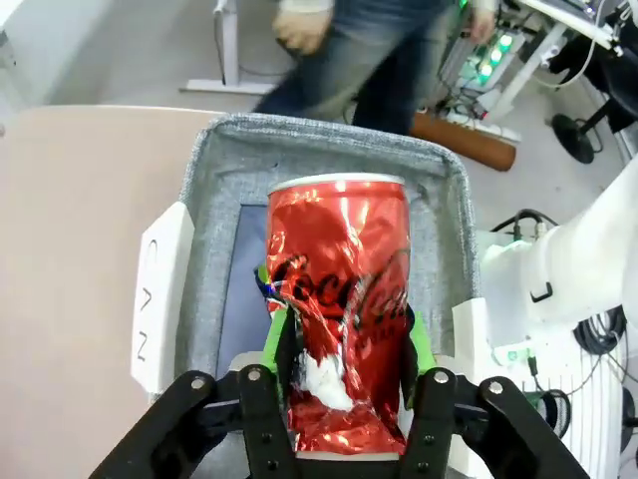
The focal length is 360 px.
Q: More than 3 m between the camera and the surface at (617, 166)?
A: no
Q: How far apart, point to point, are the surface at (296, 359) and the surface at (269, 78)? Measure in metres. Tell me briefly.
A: Somewhere around 1.60 m.
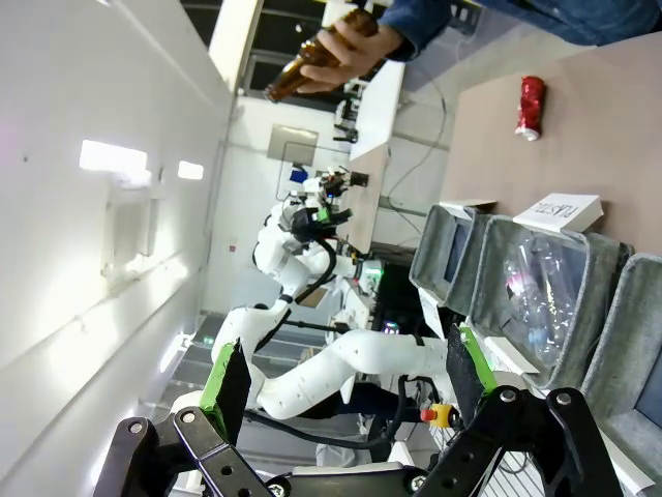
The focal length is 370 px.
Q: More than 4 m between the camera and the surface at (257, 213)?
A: yes
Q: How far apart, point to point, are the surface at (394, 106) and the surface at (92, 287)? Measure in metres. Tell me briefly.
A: Somewhere around 2.27 m.
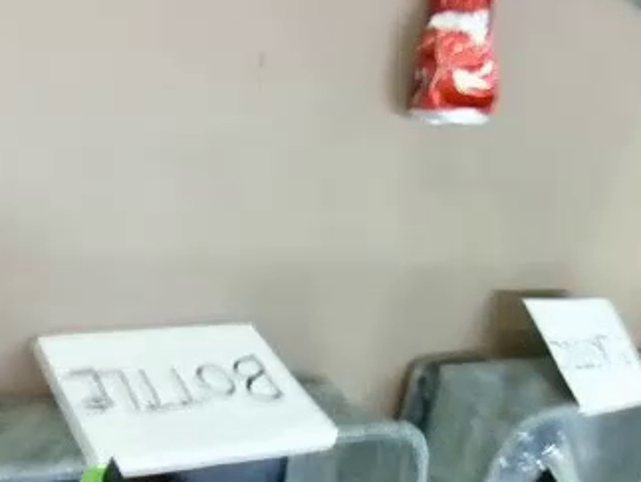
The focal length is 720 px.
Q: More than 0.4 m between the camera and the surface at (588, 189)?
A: yes
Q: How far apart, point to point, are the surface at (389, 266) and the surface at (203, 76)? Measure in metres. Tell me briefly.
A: Somewhere around 0.19 m.
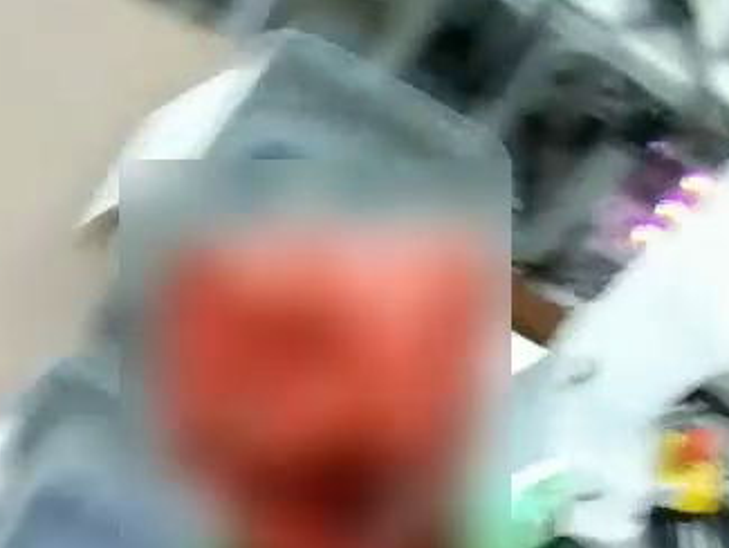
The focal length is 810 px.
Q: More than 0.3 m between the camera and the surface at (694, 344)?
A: yes
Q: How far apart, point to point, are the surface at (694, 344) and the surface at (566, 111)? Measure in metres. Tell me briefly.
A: Somewhere around 1.38 m.
